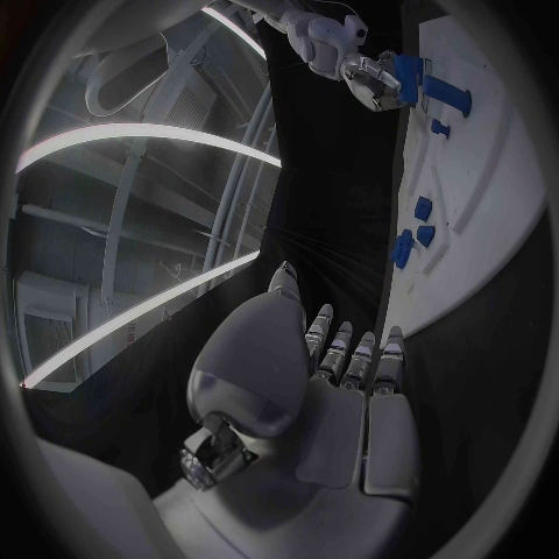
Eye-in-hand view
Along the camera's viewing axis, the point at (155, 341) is 71.4cm out.
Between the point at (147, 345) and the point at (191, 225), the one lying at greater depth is the point at (191, 225).
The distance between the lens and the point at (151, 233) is 167.8cm.
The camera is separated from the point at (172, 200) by 174.5cm.
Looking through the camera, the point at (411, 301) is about 15.1cm away.
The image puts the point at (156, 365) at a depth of 61.9cm.
